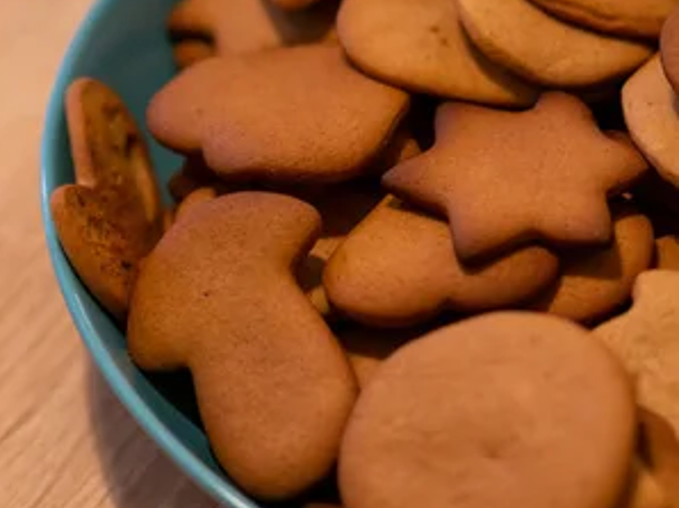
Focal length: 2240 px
> the camera and the star-shaped cookie @ 520,176 less than 0.84 meters apart? True or false?
True
> Length of the straight line joining the light brown cookie @ 247,340 and the star-shaped cookie @ 520,176? Report lengths in metres. Number only.
0.064
> Quick sanity check: the surface at 283,347 more than 0.24 meters out from the camera? True or false?
True
> Please tell me the depth of the light brown cookie @ 247,340 as seen from the camera. Report lengths in metres. Number only.
0.438
> Between the surface at 21,108 and the surface at 274,235, what's closest to the camera?
surface at 274,235
> The surface at 274,235 is how far from the surface at 445,402? Report lengths in metres. Number only.
0.052
> Find the depth of the surface at 445,402. Report lengths in metres. Number only.
0.413
